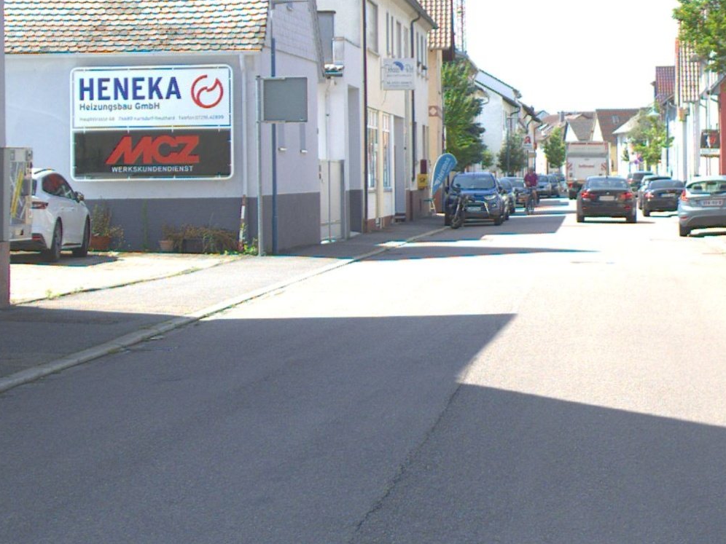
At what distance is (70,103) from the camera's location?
4762 centimetres

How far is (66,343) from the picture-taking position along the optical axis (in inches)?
912

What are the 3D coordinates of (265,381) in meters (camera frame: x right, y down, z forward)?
(-0.74, 0.83, 19.15)

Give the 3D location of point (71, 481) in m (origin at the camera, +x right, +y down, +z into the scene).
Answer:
(-1.50, 1.08, 12.92)

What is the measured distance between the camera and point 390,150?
68076 mm

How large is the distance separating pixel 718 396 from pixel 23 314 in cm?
1152

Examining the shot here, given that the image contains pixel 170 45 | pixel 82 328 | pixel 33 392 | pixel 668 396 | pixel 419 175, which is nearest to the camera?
pixel 668 396

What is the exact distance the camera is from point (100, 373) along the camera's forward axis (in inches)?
800

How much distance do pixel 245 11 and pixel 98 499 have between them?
36.0 meters

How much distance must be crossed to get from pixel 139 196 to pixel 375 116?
17438 millimetres

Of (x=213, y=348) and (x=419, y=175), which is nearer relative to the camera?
(x=213, y=348)

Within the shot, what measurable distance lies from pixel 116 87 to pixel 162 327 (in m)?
22.3

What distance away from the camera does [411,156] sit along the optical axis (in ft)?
245

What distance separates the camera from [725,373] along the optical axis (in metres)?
19.3

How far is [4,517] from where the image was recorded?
11.6m

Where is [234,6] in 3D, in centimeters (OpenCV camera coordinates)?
(-247, -507, 4779)

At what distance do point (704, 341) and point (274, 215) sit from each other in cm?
2494

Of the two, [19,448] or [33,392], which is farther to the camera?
[33,392]

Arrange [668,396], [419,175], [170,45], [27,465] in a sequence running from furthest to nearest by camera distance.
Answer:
[419,175] → [170,45] → [668,396] → [27,465]

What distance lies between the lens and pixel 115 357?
2223 cm

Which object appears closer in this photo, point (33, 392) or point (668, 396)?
point (668, 396)

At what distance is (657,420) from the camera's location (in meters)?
15.6

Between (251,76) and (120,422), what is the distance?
3119cm
